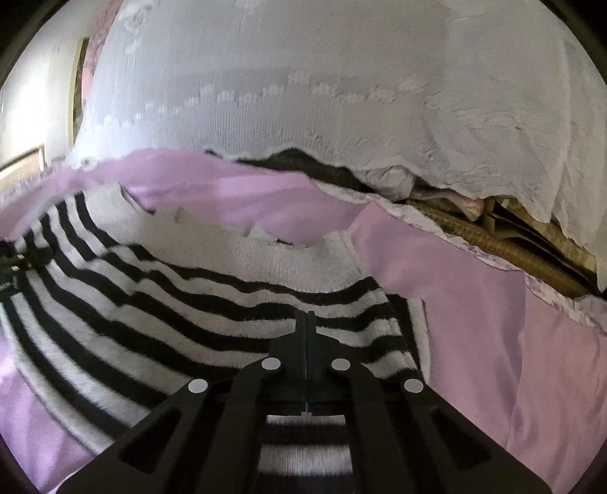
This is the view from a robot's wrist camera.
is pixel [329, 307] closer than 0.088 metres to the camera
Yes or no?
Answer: no
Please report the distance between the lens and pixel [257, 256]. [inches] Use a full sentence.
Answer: From the viewpoint of this photo, pixel [257, 256] is 8.6 inches away.
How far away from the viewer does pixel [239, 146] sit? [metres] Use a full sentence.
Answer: Looking through the camera, pixel [239, 146] is about 0.475 metres away.
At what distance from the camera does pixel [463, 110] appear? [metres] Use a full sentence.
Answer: Relative to the camera, pixel [463, 110] sits at a depth of 0.268 metres.
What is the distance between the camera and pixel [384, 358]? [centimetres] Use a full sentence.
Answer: From where the picture was taken, pixel [384, 358] is about 13.6 centimetres away.
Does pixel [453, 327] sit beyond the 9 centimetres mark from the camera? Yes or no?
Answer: yes
